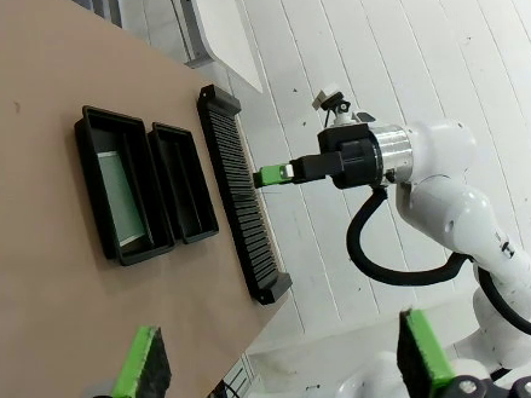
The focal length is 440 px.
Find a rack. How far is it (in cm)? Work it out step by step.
Location: (237, 186)
Edges: (211, 85), (274, 303)
Apparent span = sqrt((274 - 211)^2 + (303 - 85)^2) = 227 px
Real span ≈ 47.5 cm
Distance = focal length * real span / apparent span = 440 * 47.5 / 227 = 92.1 cm
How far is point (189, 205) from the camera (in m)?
0.726
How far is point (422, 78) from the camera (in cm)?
202.5
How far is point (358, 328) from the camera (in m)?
2.011
